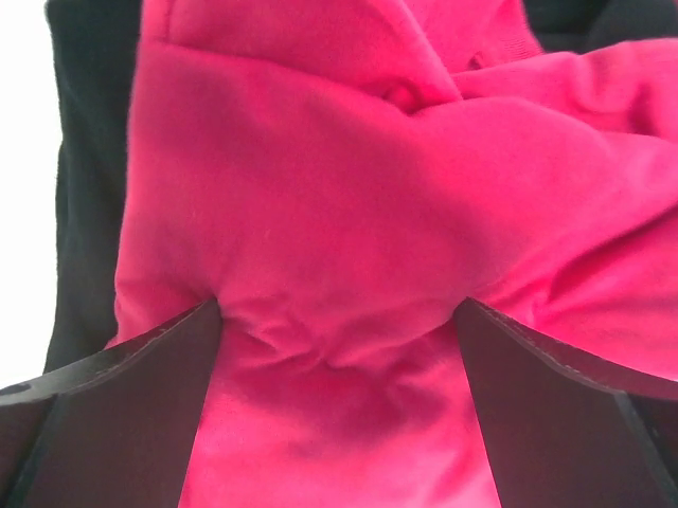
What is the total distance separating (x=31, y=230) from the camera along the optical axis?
16.5 centimetres

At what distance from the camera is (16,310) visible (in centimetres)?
17.2

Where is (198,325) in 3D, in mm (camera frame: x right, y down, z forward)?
(-43, 20, 126)

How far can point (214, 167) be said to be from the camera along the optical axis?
0.116 meters

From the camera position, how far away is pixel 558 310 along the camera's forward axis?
0.460 feet

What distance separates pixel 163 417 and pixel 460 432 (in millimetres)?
102

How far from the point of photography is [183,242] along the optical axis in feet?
0.407

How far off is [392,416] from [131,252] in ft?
0.336

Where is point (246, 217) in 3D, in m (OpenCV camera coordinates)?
(-0.027, -0.012, 0.119)

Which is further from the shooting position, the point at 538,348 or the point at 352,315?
the point at 352,315

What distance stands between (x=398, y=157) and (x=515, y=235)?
0.130ft

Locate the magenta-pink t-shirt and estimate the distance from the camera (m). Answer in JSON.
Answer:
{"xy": [318, 159], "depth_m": 0.115}

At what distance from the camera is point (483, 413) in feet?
0.408

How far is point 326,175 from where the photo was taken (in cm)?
11.6

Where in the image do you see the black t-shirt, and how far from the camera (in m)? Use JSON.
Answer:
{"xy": [79, 159], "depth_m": 0.131}

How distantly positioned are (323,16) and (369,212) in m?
0.051

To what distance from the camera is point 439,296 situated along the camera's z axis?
12.9 centimetres

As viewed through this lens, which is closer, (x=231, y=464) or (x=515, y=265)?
(x=515, y=265)

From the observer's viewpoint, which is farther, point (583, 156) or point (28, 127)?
point (28, 127)
